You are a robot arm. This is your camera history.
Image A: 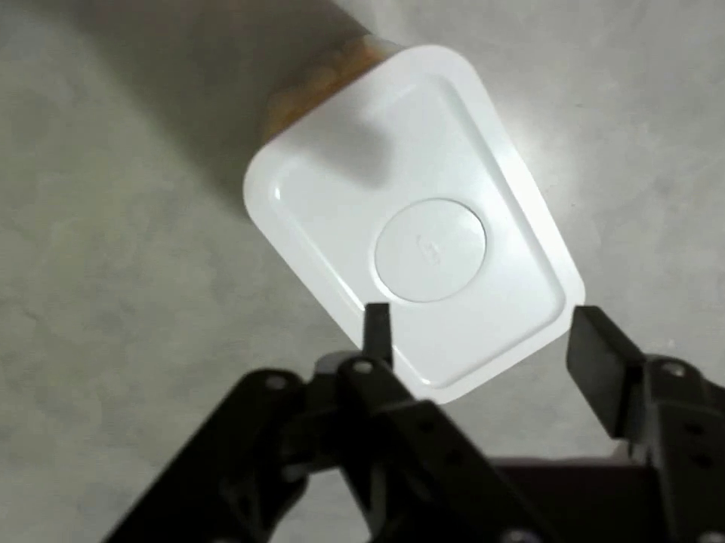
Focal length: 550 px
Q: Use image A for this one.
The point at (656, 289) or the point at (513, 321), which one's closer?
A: point at (513, 321)
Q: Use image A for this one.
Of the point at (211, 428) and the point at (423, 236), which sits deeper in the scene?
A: point at (423, 236)
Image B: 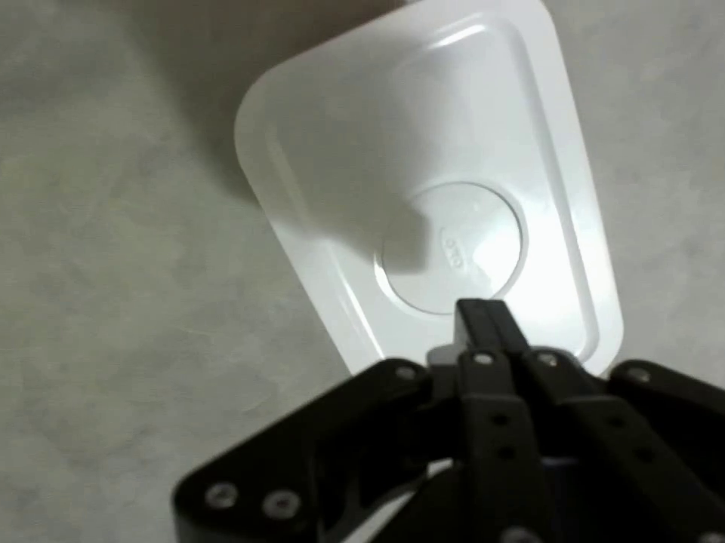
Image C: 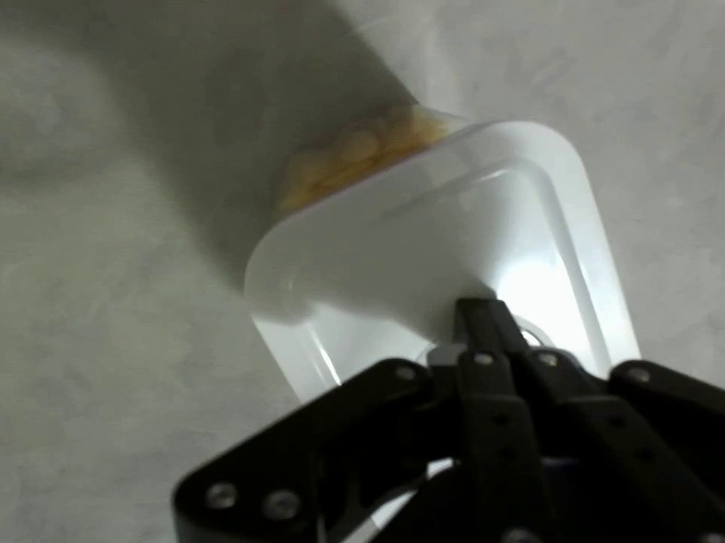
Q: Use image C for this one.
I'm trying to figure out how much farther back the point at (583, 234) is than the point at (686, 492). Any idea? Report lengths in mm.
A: 89
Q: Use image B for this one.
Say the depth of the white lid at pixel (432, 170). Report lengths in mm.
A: 184
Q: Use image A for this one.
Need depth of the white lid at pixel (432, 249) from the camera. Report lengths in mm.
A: 245
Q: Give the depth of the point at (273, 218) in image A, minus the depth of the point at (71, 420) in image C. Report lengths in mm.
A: -134
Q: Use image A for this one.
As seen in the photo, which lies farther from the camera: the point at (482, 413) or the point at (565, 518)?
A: point at (482, 413)
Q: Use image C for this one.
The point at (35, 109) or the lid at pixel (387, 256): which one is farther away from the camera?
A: point at (35, 109)
